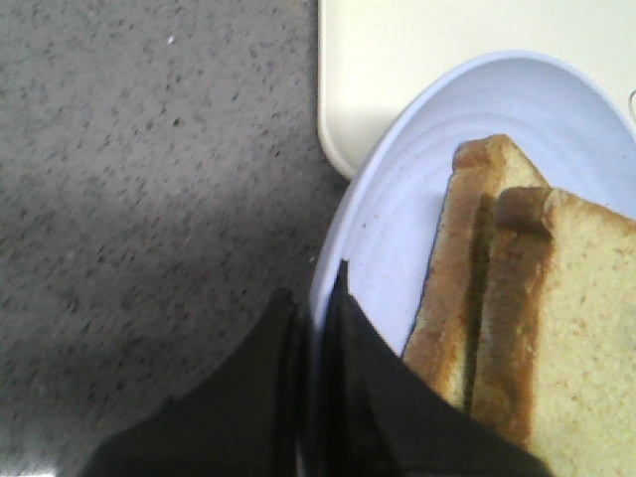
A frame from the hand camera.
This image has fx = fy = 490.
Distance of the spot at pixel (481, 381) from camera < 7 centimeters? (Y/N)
N
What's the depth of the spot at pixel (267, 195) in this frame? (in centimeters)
24.3 centimeters
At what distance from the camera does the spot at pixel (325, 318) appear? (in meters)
0.115 meters
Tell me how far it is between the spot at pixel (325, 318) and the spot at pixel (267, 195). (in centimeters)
13.6 centimeters
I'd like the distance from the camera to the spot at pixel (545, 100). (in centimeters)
20.0 centimeters
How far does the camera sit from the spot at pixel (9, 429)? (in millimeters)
179 millimeters
